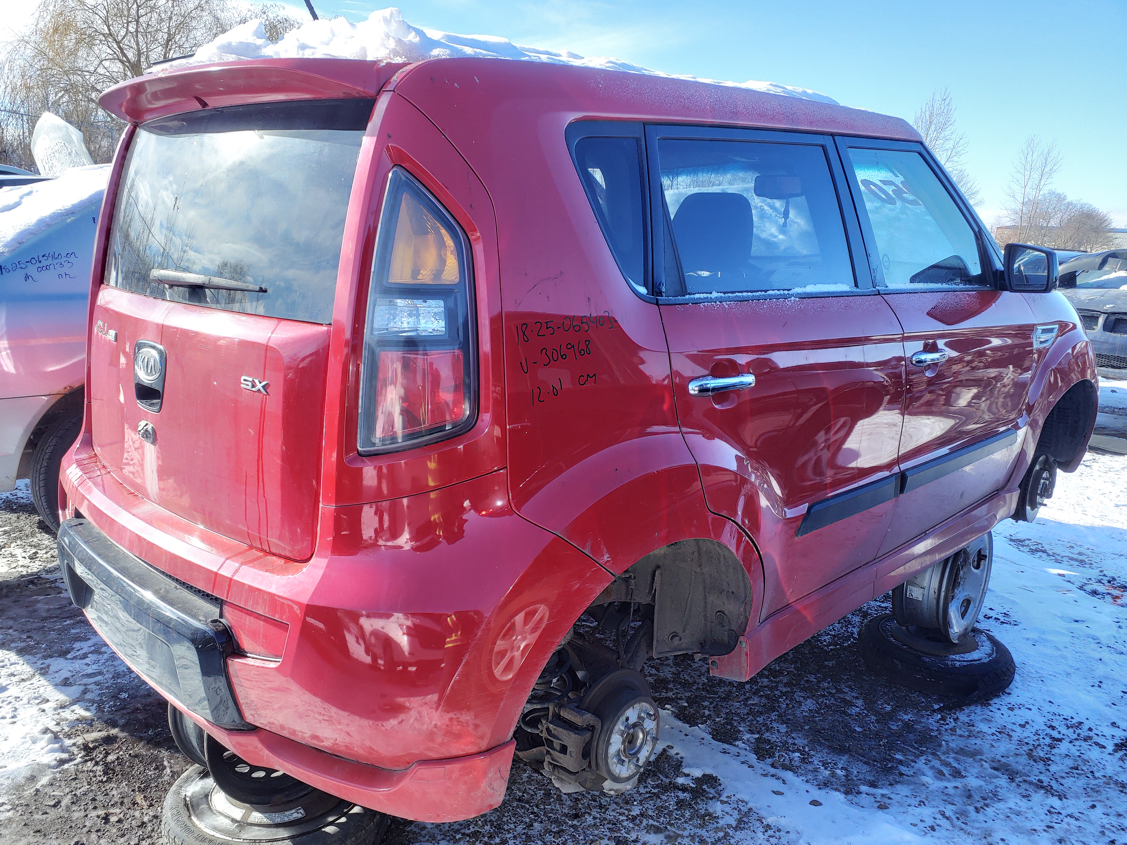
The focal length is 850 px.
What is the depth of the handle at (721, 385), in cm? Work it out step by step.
Edge pixels: (687, 387), (755, 382)
Actual size ≈ 13.2 cm
Size in the image = √((755 − 687)² + (387 − 382)²) = 68 px
Depth = focal length × actual size / size in the image = 850 × 13.2 / 68 = 165.0 cm
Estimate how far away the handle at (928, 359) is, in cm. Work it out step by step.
Edge pixels: (911, 358), (949, 357)
Actual size ≈ 10.4 cm
Size in the image = √((949 − 911)² + (358 − 357)²) = 38 px
Depth = focal length × actual size / size in the image = 850 × 10.4 / 38 = 232.6 cm
